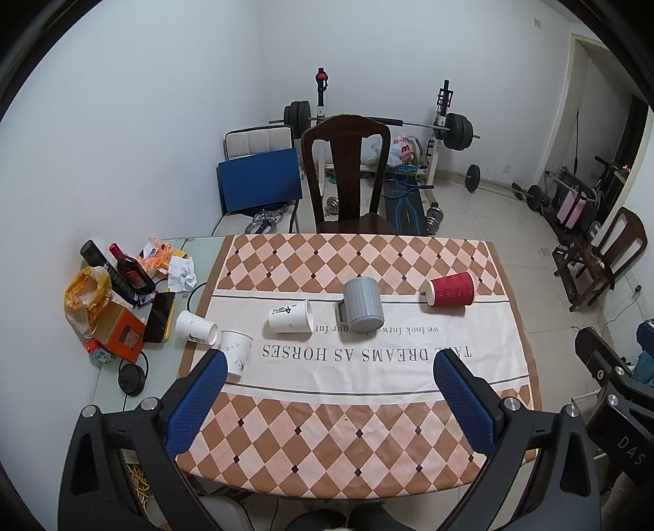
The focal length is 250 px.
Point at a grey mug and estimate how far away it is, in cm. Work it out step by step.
Position in the image: (362, 303)
Opposite edges: (358, 277), (361, 332)
Span in the image = √((361 − 358)² + (332 − 277)²) = 55 px
True span ≈ 11.6 cm
Distance = focal length × true span ÷ span in the image = 250 × 11.6 ÷ 55 = 52.7 cm
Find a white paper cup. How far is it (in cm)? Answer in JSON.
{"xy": [191, 327], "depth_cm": 48.6}
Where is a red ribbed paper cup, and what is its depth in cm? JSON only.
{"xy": [455, 290], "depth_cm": 52.4}
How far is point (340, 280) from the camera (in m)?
0.626
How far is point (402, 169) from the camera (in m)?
1.830
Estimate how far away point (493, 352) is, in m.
0.482
